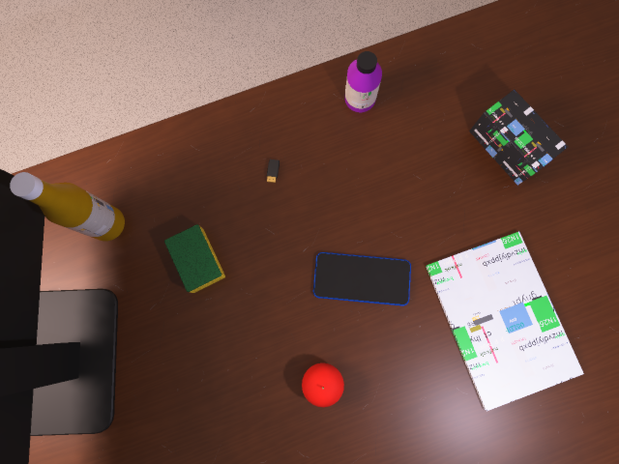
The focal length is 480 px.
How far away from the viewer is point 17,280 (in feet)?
2.116

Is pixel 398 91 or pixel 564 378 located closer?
pixel 564 378

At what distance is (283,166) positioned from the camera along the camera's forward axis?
0.810 m

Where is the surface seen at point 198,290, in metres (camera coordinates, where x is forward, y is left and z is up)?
(0.771, 0.178, -0.094)

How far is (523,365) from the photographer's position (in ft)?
2.409

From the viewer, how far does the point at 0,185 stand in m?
0.617

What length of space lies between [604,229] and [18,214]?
0.886 meters

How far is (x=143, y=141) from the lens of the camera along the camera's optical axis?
82.4 cm

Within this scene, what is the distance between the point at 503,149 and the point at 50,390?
801 mm

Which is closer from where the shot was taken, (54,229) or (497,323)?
(497,323)

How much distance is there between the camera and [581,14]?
0.852 meters

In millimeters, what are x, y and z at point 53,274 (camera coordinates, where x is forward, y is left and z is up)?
(784, 418, -69)

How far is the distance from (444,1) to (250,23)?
655mm

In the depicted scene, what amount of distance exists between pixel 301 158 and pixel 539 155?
37.2 cm

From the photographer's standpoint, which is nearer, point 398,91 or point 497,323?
point 497,323

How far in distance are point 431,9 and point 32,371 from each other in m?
1.550

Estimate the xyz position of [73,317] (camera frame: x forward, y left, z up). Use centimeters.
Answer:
(76.0, 37.5, -13.6)

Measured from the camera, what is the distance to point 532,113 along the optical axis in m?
0.740

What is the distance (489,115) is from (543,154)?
0.324 feet

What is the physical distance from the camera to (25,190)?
56.9 centimetres

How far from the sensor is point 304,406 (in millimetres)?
739
